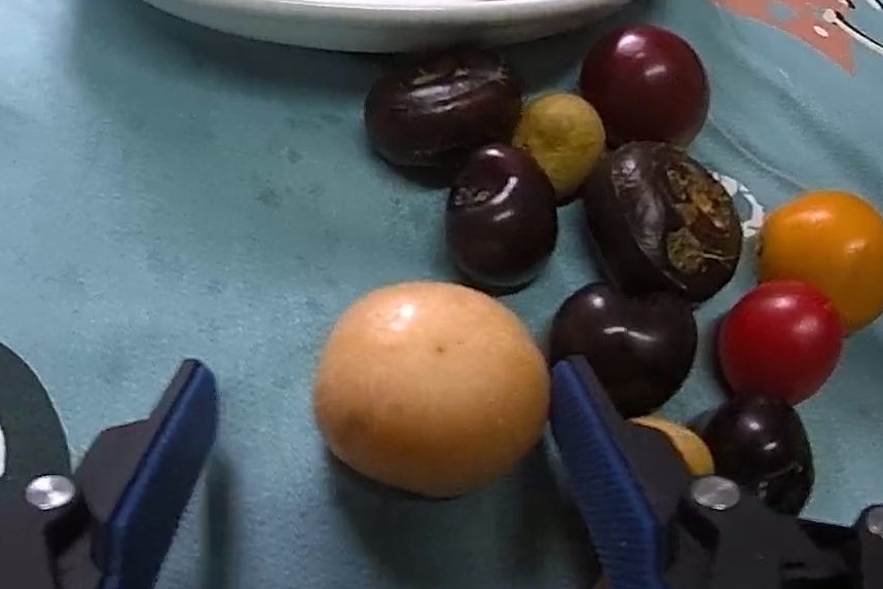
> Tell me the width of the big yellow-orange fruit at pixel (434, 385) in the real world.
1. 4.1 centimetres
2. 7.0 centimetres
1
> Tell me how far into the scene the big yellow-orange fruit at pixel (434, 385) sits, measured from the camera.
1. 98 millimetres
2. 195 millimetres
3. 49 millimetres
1
